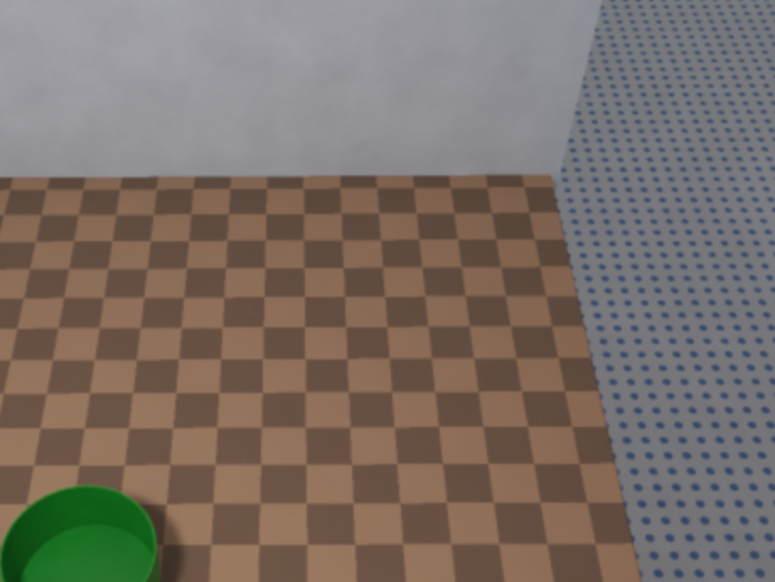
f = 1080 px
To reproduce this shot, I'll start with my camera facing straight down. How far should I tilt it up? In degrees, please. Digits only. 43
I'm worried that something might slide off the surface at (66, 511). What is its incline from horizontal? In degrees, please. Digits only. 87
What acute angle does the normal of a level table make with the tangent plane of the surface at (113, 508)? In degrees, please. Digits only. 2
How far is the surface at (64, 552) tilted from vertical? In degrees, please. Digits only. 90
